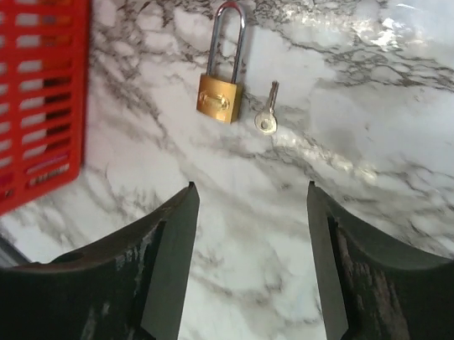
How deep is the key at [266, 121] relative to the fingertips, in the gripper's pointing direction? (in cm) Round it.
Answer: 7 centimeters.
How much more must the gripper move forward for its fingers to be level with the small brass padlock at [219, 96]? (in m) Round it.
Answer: 0.08 meters.
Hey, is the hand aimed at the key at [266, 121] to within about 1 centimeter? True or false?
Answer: False.
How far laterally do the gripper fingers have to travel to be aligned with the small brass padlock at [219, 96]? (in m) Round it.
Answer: Left: 0.02 meters.
